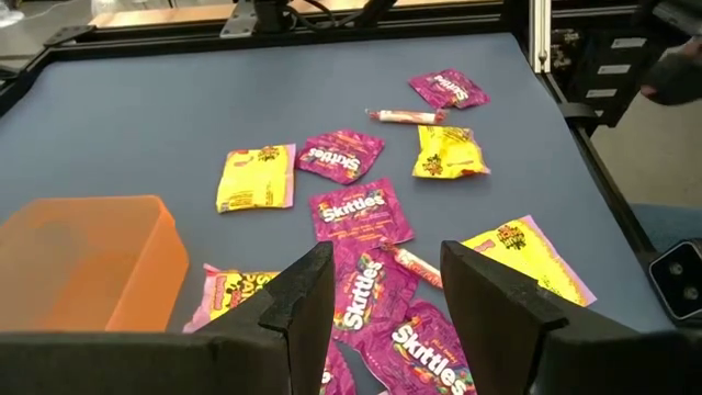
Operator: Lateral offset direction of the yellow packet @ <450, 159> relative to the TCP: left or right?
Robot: right
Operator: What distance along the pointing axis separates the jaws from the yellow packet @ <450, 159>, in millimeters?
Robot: About 244mm, forward only.
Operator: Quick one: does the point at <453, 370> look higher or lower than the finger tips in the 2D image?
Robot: The point at <453, 370> is lower in the 2D image.
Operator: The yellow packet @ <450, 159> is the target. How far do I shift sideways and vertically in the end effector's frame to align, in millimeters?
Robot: Go 84mm right and 25mm down.
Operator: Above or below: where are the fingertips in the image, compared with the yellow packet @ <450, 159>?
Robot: In the image, the fingertips are below the yellow packet @ <450, 159>.
